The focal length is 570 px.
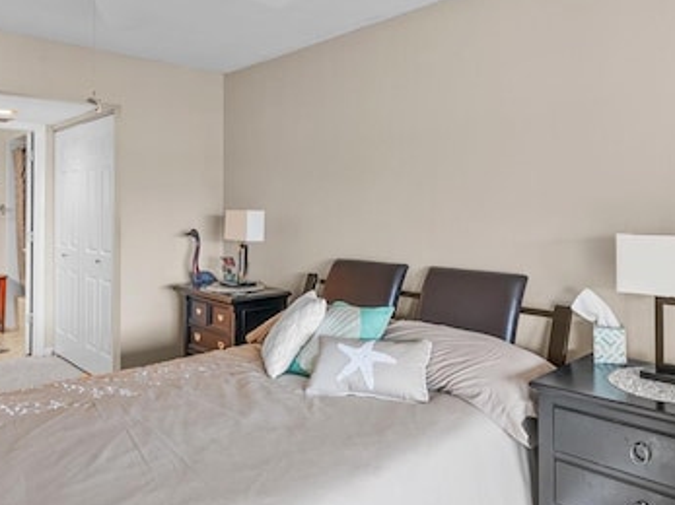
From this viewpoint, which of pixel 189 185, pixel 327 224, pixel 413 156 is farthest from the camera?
pixel 189 185

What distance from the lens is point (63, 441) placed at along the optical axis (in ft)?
6.07

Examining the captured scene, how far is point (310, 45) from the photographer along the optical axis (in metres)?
3.72

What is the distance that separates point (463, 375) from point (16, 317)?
19.7ft

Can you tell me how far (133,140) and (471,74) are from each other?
8.42 ft

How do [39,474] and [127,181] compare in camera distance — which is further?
[127,181]

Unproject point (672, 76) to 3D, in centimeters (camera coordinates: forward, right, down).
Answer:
(210, 130, -68)

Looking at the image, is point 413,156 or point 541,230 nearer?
point 541,230

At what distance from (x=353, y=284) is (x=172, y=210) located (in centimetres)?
183

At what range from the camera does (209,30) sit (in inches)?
136

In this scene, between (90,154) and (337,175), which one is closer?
(337,175)

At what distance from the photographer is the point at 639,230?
7.30ft

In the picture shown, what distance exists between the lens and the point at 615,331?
2.18 meters

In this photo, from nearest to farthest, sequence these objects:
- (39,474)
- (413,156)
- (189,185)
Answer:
(39,474) → (413,156) → (189,185)

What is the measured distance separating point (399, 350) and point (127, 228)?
8.73ft

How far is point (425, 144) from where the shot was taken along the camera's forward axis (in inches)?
119

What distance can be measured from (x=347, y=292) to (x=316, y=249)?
57 cm

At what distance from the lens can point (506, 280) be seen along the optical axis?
8.55ft

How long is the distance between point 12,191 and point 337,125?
4.68 metres

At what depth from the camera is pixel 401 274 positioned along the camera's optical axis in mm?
3079

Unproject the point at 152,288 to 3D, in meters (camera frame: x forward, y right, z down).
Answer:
(4.39, -1.36, 0.25)

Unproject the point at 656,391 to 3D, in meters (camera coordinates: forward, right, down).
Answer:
(1.84, 1.05, 0.45)

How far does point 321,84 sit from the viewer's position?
365 cm
